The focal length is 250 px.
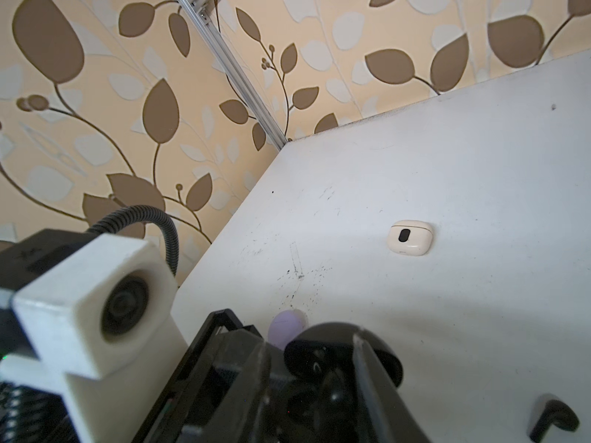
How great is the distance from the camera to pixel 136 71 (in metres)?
0.60

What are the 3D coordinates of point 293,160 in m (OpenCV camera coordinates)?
(-0.002, -0.164, 0.712)

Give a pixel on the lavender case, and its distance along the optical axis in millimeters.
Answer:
(287,328), 323 millimeters

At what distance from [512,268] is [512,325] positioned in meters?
0.05

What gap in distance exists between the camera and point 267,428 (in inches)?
3.85

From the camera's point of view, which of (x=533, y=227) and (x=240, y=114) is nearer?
(x=533, y=227)

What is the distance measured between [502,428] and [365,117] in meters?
0.64

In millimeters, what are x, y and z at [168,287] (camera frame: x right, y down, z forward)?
(-49, 24, 100)

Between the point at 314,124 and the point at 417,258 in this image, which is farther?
the point at 314,124

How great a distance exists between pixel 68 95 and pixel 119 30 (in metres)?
0.18

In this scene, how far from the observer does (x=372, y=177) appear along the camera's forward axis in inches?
17.91

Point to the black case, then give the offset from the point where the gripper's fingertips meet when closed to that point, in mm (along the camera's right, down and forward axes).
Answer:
[342, 353], offset (13, -1, -1)

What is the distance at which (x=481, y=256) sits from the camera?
259 millimetres

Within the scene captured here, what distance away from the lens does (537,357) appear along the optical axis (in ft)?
0.62

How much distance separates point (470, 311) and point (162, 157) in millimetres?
686

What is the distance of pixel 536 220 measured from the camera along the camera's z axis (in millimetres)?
249

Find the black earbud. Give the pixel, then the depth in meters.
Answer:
(553,420), 0.161 meters

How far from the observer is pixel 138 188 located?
60.5 centimetres

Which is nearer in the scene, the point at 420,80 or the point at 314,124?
the point at 420,80

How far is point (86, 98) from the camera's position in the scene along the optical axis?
539mm
